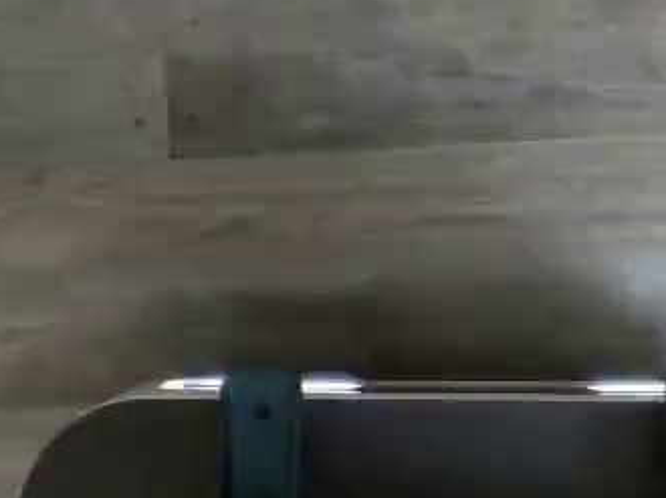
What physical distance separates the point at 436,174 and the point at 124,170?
10.05 inches

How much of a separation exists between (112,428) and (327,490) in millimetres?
121

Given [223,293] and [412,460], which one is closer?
[412,460]

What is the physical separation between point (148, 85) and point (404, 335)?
11.49 inches

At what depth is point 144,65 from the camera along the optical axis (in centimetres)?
99.8

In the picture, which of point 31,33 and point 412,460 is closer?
point 412,460

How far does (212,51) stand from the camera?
993 mm

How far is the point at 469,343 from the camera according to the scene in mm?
980

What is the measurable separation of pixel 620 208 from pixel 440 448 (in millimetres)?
385

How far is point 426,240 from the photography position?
0.981 meters

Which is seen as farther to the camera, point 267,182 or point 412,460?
point 267,182

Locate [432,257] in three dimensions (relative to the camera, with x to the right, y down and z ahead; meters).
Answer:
(0.081, 0.007, 0.981)

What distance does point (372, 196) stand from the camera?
3.229 feet

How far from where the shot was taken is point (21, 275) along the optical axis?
1009 mm

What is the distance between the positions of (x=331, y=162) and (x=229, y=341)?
168 mm

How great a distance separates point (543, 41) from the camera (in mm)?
972

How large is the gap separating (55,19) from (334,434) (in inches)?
19.78

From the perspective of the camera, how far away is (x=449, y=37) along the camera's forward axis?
0.978 meters

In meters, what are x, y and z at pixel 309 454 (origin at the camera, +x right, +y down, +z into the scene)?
(-0.012, 0.111, 0.661)

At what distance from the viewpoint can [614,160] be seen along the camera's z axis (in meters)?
0.969

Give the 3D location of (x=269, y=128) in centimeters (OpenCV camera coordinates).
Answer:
(-5.2, -9.9, 99.1)
